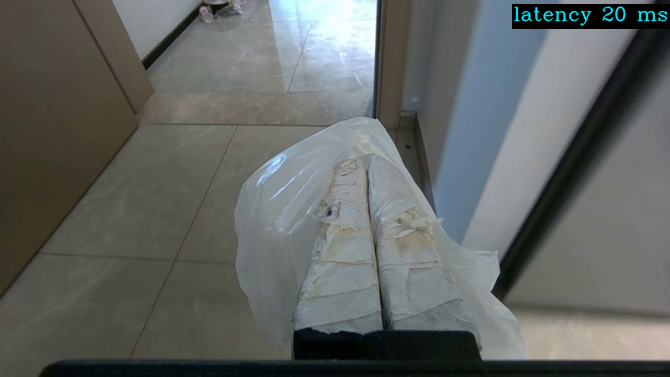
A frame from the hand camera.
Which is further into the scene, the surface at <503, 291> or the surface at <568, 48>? the surface at <503, 291>
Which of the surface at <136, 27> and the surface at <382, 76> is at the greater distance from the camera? the surface at <136, 27>
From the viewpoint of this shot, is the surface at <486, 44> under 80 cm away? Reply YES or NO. YES
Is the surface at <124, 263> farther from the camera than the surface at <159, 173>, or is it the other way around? the surface at <159, 173>
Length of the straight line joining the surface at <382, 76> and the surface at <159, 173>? 83.5 cm
